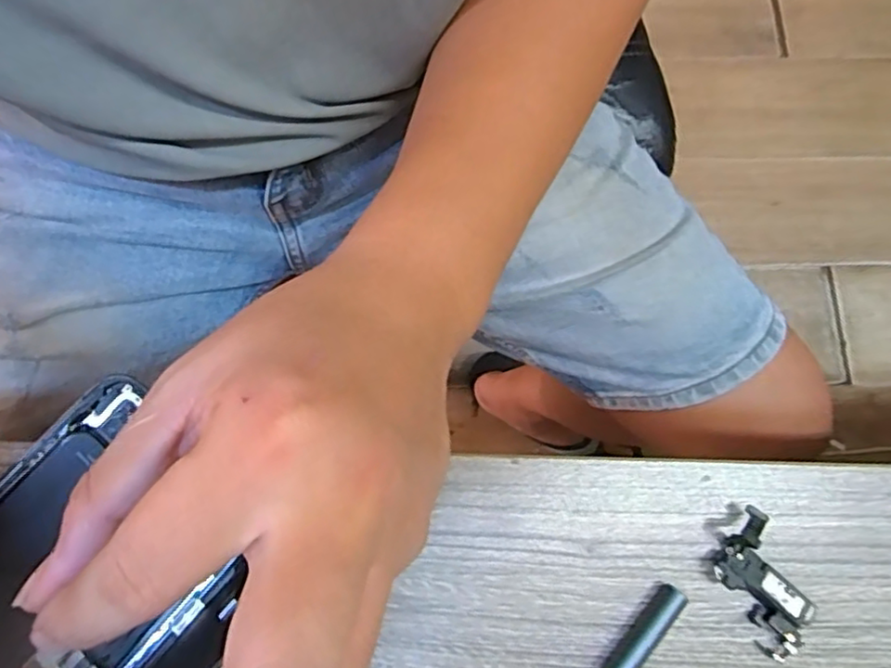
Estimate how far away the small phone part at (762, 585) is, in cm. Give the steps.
Edge pixels: (719, 532), (785, 660)
Actual size ≈ 4.7 cm
Size in pixels = sqrt((785 - 719)^2 + (660 - 532)^2) = 144 px
Focal length ≈ 630 px
Distance from the camera = focal length * actual size / size in pixels = 630 * 4.7 / 144 = 20.6 cm
